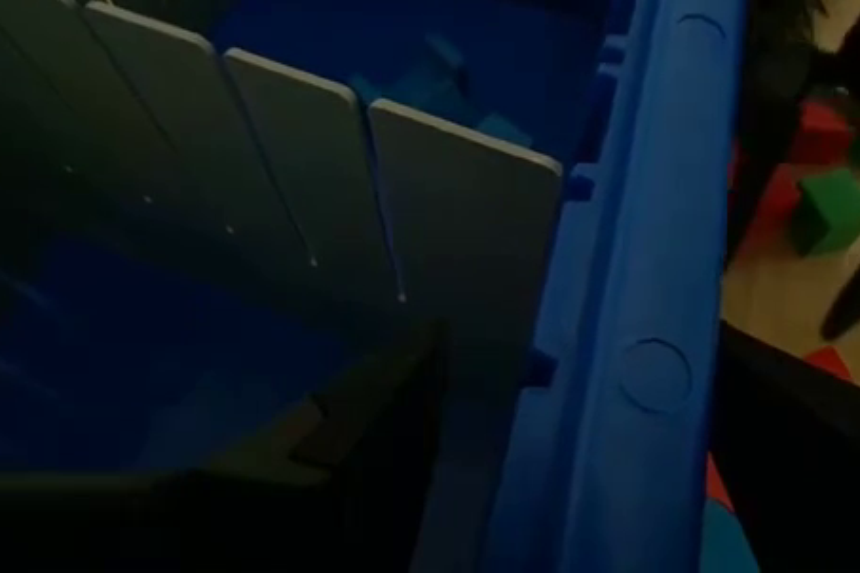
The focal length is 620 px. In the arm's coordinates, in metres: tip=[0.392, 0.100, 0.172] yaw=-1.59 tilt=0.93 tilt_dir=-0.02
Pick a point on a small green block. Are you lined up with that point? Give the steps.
Small green block: at (838, 213)
Going straight down, the gripper lands at: (576, 344)
Error right in the picture ≈ 0.142 m
Error up in the picture ≈ 0.127 m
Picture right, in the arm's axes = (cos(yaw), sin(yaw)) = (cos(-1.59), sin(-1.59)) = (-0.019, -1.000)
Picture up, in the arm's axes = (-sin(yaw), cos(yaw)) = (1.000, -0.019)
Move = error right × picture right + error up × picture up = 0.142 × (-0.019, -1.000) + 0.127 × (1.000, -0.019) = (0.124, -0.144) m
New position = tip + move = (0.392, 0.100) + (0.124, -0.144) = (0.516, -0.044) m
Length of the move = √(0.124² + (-0.144)²) = 0.190 m
Lined up (within 0.02 m)? 0.190 ≥ 0.02, so no
